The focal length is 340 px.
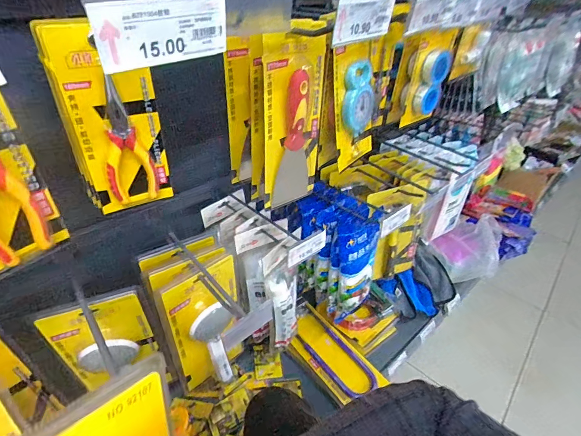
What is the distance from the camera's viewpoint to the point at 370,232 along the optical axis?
698mm

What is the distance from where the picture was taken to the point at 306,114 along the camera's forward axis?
467mm

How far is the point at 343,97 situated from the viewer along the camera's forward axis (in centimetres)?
50.4

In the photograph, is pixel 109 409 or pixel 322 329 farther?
pixel 322 329

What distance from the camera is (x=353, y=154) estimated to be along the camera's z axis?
579 mm

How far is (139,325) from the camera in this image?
0.575 m

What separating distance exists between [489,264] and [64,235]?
123.1cm

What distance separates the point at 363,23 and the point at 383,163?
614mm

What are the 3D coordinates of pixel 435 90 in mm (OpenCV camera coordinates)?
(268, -236, 623)

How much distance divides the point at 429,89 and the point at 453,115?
16.58 inches

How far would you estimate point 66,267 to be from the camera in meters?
0.590

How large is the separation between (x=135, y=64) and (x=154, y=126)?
7.96 inches

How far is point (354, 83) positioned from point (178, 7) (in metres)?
0.336

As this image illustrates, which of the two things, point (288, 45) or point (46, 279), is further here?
point (46, 279)

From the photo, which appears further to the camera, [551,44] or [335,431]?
[551,44]

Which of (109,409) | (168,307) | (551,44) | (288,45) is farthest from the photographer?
(551,44)

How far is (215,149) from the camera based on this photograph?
0.696 meters

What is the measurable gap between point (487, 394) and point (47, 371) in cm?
124.4

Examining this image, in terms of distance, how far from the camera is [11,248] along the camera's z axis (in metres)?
0.352

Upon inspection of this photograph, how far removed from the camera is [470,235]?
1.210 meters

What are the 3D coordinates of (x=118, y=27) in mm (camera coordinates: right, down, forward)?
(-104, -115, 203)

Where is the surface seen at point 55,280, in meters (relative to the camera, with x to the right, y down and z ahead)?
(-0.406, 0.108, 0.581)

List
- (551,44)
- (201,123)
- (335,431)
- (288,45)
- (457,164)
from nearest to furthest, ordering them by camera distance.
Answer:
(335,431) → (288,45) → (201,123) → (457,164) → (551,44)
